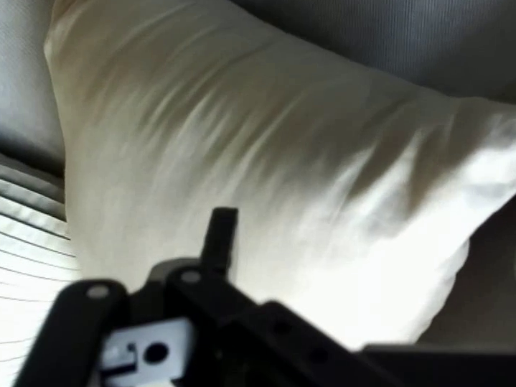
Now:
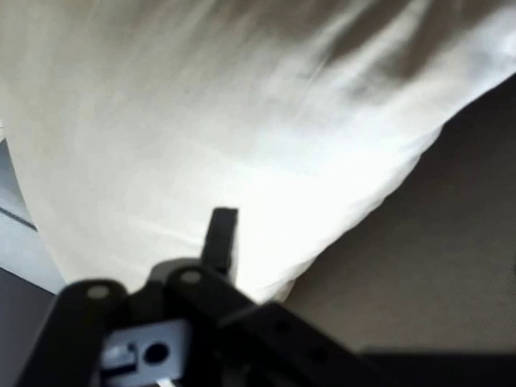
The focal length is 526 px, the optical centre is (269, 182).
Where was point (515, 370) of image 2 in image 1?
on the gripper
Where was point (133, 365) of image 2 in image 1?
on the gripper
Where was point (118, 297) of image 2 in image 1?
on the gripper
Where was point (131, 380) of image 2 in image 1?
on the gripper
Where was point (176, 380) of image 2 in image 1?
on the gripper
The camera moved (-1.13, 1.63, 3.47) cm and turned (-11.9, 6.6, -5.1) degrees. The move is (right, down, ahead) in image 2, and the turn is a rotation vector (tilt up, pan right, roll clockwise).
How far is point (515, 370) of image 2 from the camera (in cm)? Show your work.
Same point in image 1: it moves with the camera, so can't triangulate
Estimated depth ≈ 9.1 cm
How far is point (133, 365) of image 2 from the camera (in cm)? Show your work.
Same point in image 1: it moves with the camera, so can't triangulate
Estimated depth ≈ 11.3 cm
